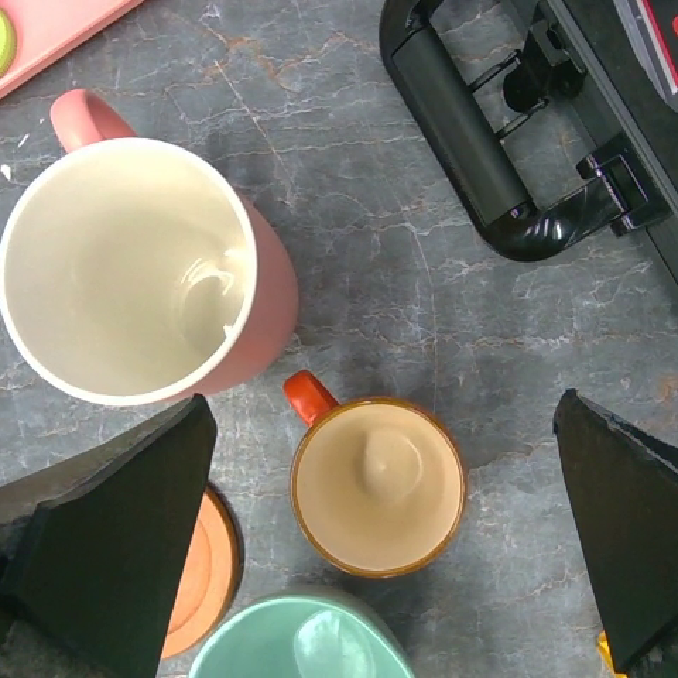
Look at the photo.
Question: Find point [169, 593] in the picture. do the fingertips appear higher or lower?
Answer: higher

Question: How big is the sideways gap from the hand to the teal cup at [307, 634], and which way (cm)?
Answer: left by 3.5 centimeters

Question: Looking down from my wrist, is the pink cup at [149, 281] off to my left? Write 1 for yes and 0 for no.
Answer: 1

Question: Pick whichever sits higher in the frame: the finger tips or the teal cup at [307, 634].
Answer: the finger tips

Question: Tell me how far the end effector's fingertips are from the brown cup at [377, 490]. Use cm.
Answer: roughly 12.9 centimeters

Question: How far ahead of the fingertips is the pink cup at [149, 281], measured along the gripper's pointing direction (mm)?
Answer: roughly 97 millimeters

